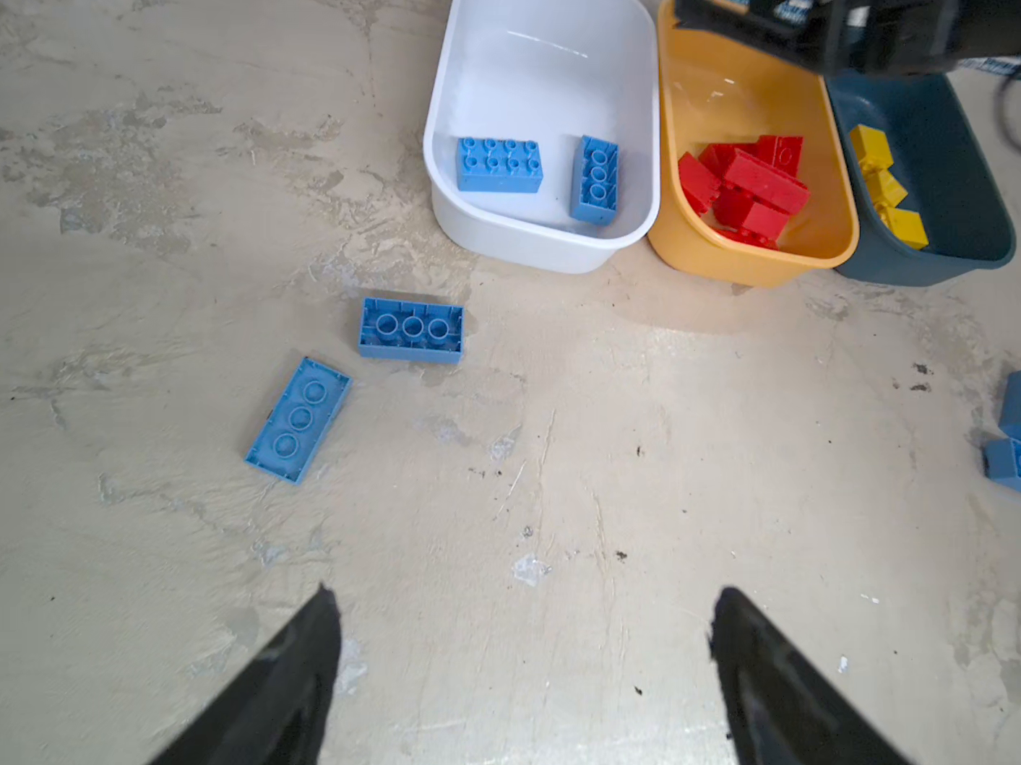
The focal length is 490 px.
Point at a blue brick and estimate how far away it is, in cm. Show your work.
Pixel: (310, 402)
Edge pixels: (275, 408), (325, 433)
Size in the image = √((325 - 275)² + (433 - 408)²) = 56 px
Actual size ≈ 3.2 cm
Distance = focal length × actual size / size in the image = 490 × 3.2 / 56 = 28.0 cm
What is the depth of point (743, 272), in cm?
37.7
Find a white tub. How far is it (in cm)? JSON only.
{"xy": [550, 65], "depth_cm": 44.2}
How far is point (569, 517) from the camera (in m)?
0.313
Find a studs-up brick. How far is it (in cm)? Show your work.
Pixel: (498, 164)
Edge pixels: (456, 164), (541, 166)
Size in the image = √((541 - 456)² + (166 - 164)²) = 85 px
Actual size ≈ 6.4 cm
Distance = focal length × actual size / size in the image = 490 × 6.4 / 85 = 36.9 cm
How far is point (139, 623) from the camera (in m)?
0.244
